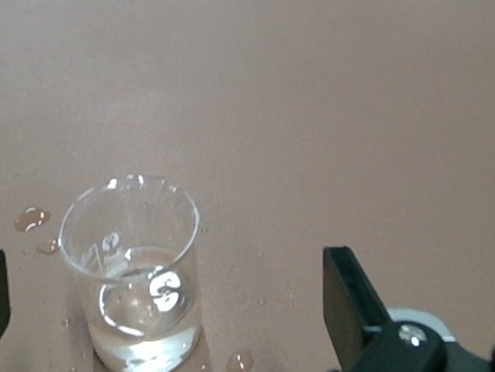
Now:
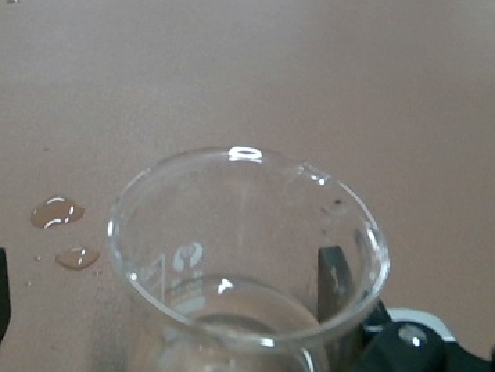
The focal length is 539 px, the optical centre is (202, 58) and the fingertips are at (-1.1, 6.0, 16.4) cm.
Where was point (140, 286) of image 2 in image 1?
[81, 267]
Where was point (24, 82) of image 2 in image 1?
out of view
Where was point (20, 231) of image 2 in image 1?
[10, 235]
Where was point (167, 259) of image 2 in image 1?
[98, 246]
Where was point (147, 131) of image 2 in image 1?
[89, 147]
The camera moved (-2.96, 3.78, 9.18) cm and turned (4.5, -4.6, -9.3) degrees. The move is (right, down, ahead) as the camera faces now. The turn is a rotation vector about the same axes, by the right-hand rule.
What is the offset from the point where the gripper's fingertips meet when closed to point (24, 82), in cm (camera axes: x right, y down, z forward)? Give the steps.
Match in image 1: out of view, so can't triangulate
Depth by eye ≈ 26.9 cm
Right of the camera = (x - centre x) * depth / focal length = (24 - 202) * 26.9 / 539 = -8.9 cm
Down from the camera = (y - centre y) * depth / focal length = (82 - 58) * 26.9 / 539 = 1.2 cm
From the fingertips = (right, down, depth) - fingertips = (-8.9, 1.2, 26.9) - (-1.1, 6.0, 16.4) = (-7.8, -4.8, 10.5) cm
Would closing now pinch that exact spot? no
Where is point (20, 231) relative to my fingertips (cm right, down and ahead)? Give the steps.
Match in image 1: (10, 235)
Lens distortion: small
Corrected for the turn = (10, 235) rotated by (-4.5, 4.6, 9.3) degrees = (24, 247)
Parallax in y = 247 - 231 = 16 px
Pixels from centre = 247 - 58 = 189 px
Depth = (focal length * move down - pixels from centre * move ahead) / parallax = (539 * 3.78 - 189 * 9.18) / 16 = (2037.42 - 1735.02) / 16 = 302.4 / 16 = 18.9 cm
Right of the camera = (x - centre x) * depth / focal length = (20 - 202) * 18.9 / 539 = -6.4 cm
Down from the camera = (y - centre y) * depth / focal length = (231 - 58) * 18.9 / 539 = 6.1 cm
From the fingertips = (right, down, depth) - fingertips = (-6.4, 6.1, 18.9) - (-1.1, 6.0, 16.4) = (-5.3, 0.1, 2.5) cm
Would closing now pinch that exact spot? no
